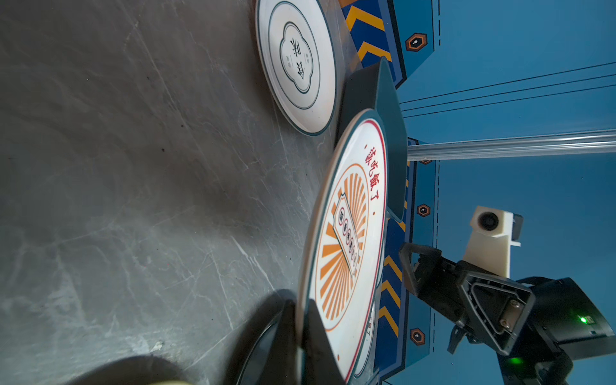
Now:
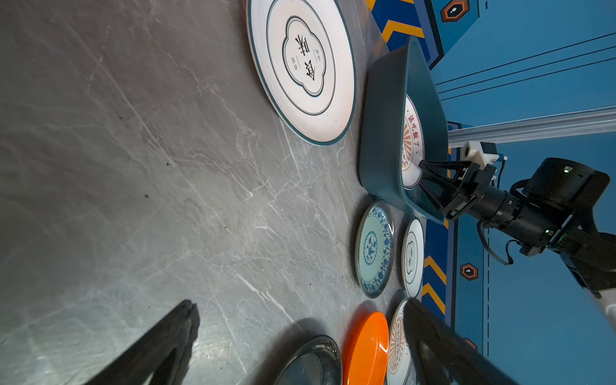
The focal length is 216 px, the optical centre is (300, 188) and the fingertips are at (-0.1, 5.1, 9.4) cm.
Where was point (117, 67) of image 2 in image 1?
[149, 34]
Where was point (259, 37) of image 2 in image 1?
[263, 33]
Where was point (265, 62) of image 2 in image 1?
[266, 54]
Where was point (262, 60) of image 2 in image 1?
[264, 52]
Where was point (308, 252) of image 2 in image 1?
[290, 229]
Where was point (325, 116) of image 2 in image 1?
[310, 112]
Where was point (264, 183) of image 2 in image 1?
[258, 160]
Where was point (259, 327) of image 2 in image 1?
[246, 288]
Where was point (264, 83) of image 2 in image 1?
[266, 72]
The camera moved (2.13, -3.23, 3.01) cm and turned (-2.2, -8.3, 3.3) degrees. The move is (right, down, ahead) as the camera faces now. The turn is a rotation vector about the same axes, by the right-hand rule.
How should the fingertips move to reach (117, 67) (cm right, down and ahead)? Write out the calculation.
Match in image 1: (149, 34)
Lens distortion: small
Without the rotation = (149, 34) rotated by (2.2, 8.3, -3.3) degrees = (180, 43)
Shift in x = 180 - 117 = 63 px
Pixels from centre = 180 - 300 = -120 px
Depth = (focal length · move right - pixels from centre · move ahead) / shift = (216 · 2.13 - (-120) · 3.01) / 63 = (460.08 - (-361.2)) / 63 = 821.28 / 63 = 13.0 cm
Right of the camera ≈ -11.0 cm
Down from the camera ≈ -6.9 cm
From the fingertips = (right, down, depth) - fingertips = (-11.0, -6.9, 13.0) - (-0.1, 5.1, 9.4) = (-10.9, -12.0, 3.6) cm
Would closing now pinch that exact spot? no
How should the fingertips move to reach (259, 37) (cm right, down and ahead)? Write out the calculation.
Match in image 1: (263, 33)
Lens distortion: small
Without the rotation = (263, 33) rotated by (2.2, 8.3, -3.3) degrees = (285, 24)
Shift in x = 285 - 259 = 26 px
Pixels from centre = 285 - 300 = -15 px
Depth = (focal length · move right - pixels from centre · move ahead) / shift = (216 · 2.13 - (-15) · 3.01) / 26 = (460.08 - (-45.15)) / 26 = 505.23 / 26 = 19.4 cm
Right of the camera ≈ -3.6 cm
Down from the camera ≈ -12.7 cm
From the fingertips = (right, down, depth) - fingertips = (-3.6, -12.7, 19.4) - (-0.1, 5.1, 9.4) = (-3.5, -17.8, 10.0) cm
Would closing now pinch that exact spot? no
